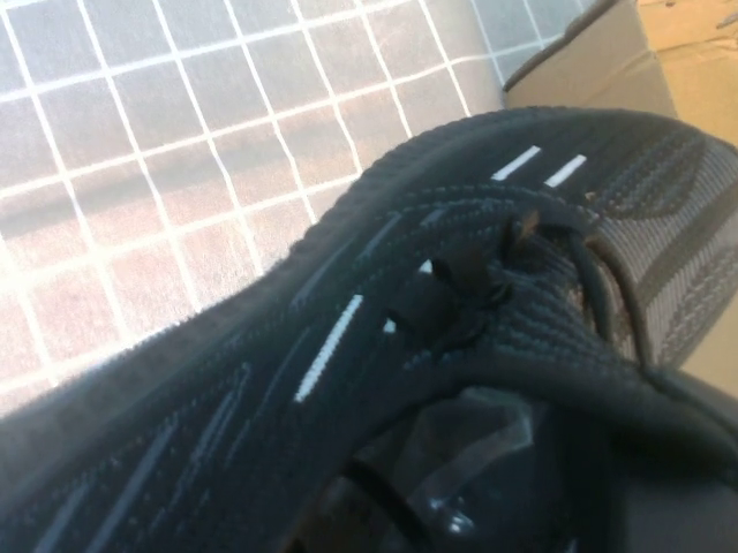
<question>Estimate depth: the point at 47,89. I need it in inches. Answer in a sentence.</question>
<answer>The point at 47,89 is at a depth of 14.6 inches.</answer>
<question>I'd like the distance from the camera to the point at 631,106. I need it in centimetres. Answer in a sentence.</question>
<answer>Looking through the camera, the point at 631,106 is about 35.1 centimetres away.</answer>
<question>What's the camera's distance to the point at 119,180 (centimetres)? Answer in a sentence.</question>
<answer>The point at 119,180 appears at a camera distance of 37.5 centimetres.</answer>
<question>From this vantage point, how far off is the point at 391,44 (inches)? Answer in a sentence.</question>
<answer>From the viewpoint of this photo, the point at 391,44 is 17.1 inches away.</answer>
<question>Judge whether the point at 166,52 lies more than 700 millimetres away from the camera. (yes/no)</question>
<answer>No.</answer>
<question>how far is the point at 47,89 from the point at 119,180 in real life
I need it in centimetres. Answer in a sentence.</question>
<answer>As the crow flies, the point at 119,180 to the point at 47,89 is 6.0 centimetres.</answer>
